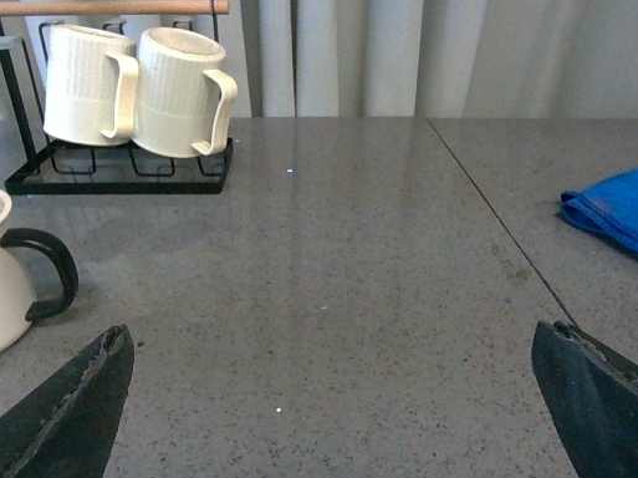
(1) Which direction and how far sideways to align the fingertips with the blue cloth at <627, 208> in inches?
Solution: 11.5 to the right
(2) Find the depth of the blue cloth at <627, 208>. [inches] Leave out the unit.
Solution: 16.7
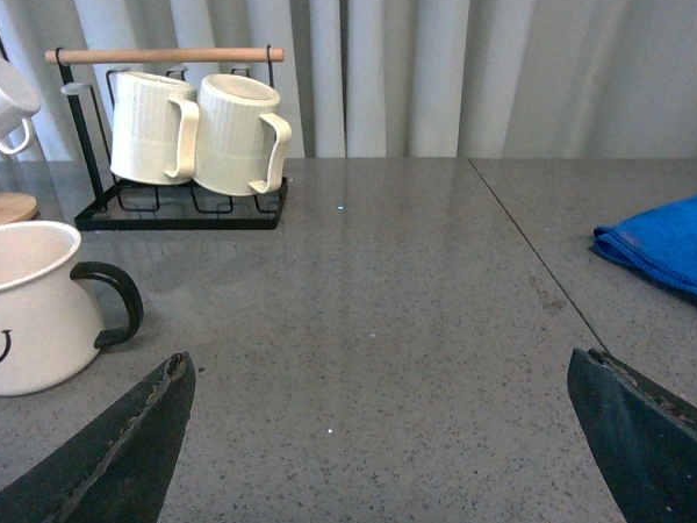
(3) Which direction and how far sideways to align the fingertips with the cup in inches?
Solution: 7.4 to the left
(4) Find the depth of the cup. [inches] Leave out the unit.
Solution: 10.6
